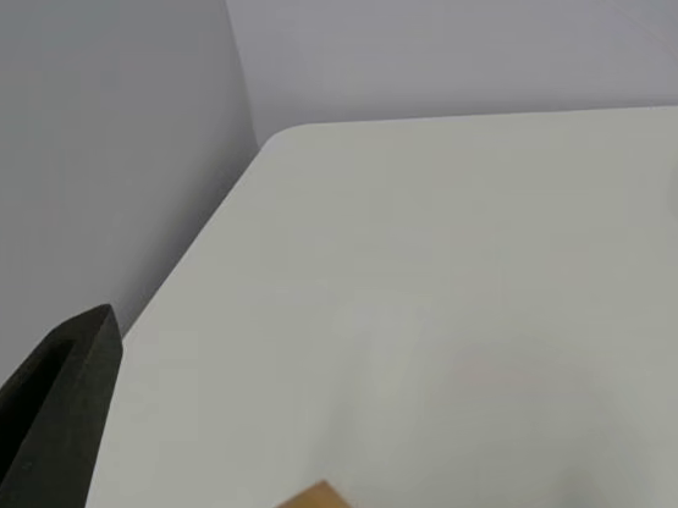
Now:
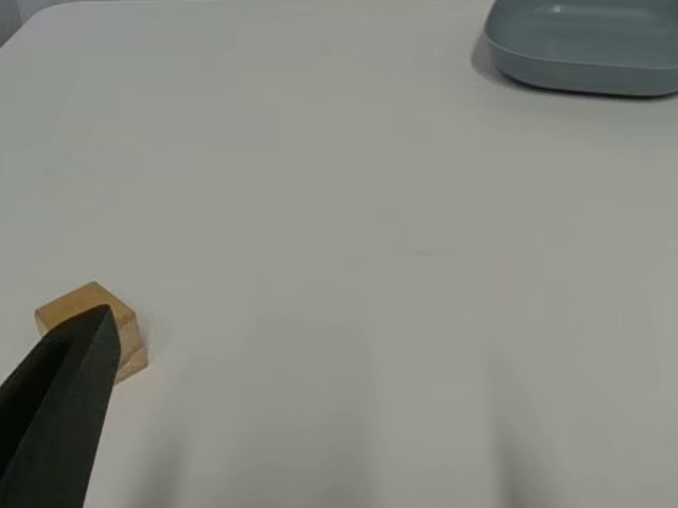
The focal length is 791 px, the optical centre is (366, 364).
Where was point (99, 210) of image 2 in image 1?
[326, 372]
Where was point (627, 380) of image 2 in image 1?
out of view
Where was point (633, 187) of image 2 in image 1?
out of view
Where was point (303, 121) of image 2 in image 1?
[520, 271]
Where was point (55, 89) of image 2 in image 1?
[288, 227]
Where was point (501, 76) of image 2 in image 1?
out of view
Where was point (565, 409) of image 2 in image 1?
out of view
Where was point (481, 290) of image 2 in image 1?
out of view
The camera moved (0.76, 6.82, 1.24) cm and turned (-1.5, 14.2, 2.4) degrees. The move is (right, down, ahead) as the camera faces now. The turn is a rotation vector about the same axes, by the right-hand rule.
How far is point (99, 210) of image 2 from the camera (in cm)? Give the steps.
Match in image 1: (326, 372)
Lens distortion: small
Corrected for the turn = (326, 372) rotated by (1.5, -14.2, -2.4) degrees = (123, 357)
Disparity in y = 357 - 210 = 147 px
Pixels from centre = 357 - 364 = -7 px
Depth = (focal length * move down - pixels from centre * move ahead) / disparity = (791 * 6.82 - (-7) * 1.24) / 147 = (5394.62 - (-8.68)) / 147 = 5403.3 / 147 = 36.8 cm
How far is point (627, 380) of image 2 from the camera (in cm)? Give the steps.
Match in image 1: out of view, so can't triangulate
Depth by eye ~ 27.2 cm
